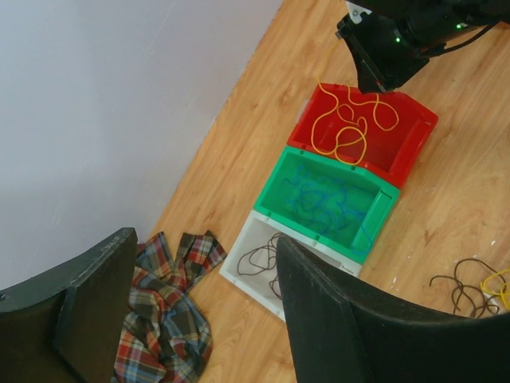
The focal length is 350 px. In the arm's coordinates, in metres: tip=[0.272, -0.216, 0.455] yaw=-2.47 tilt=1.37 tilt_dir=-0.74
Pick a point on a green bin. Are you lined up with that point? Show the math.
Green bin: at (381, 207)
Going straight down, the gripper lands at: (406, 322)
Gap right in the picture: about 0.005 m (measured in the arm's xy plane; from this camera angle, the point appears left of the landing spot)
Gap up in the picture: about 0.152 m
Picture right, in the arm's axes = (cos(yaw), sin(yaw)) = (cos(-2.47), sin(-2.47)) = (-0.783, -0.622)
Picture up, in the arm's axes = (-sin(yaw), cos(yaw)) = (0.622, -0.783)
Move = gap right * picture right + gap up * picture up = 0.005 * (-0.783, -0.622) + 0.152 * (0.622, -0.783) = (0.091, -0.122) m
Target = tip + move = (0.272, -0.216) + (0.091, -0.122) = (0.363, -0.338) m
Length of the move = sqrt(0.091^2 + (-0.122)^2) = 0.152 m
Lined up (within 0.02 m)? 0.152 >= 0.02, so no
